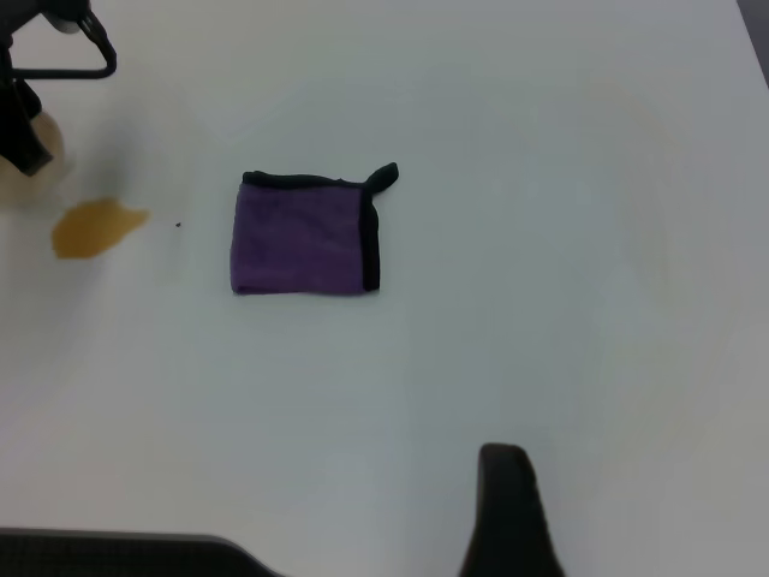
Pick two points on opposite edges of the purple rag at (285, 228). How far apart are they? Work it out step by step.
Real span ≈ 11.2 cm
Endpoints: (235, 228), (378, 229)
Span in pixels = √((378 - 235)² + (229 - 228)²) = 143 px
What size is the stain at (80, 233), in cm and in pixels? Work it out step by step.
Real span ≈ 6.3 cm
Endpoints: (54, 248), (127, 208)
Span in pixels = √((127 - 54)² + (248 - 208)²) = 83 px
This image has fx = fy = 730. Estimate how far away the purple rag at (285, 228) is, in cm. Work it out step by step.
Depth = focal length · real span / span in pixels = 730 · 11.2 / 143 = 57.2 cm
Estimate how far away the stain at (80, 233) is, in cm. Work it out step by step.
Depth = focal length · real span / span in pixels = 730 · 6.3 / 83 = 55.4 cm
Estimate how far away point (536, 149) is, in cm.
63.3
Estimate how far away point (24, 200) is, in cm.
60.3
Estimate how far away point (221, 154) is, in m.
0.630
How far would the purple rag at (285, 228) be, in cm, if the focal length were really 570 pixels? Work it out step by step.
Depth = focal length · real span / span in pixels = 570 · 11.2 / 143 = 44.6 cm
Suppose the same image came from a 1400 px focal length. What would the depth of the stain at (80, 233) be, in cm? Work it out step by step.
Depth = focal length · real span / span in pixels = 1400 · 6.3 / 83 = 106.3 cm
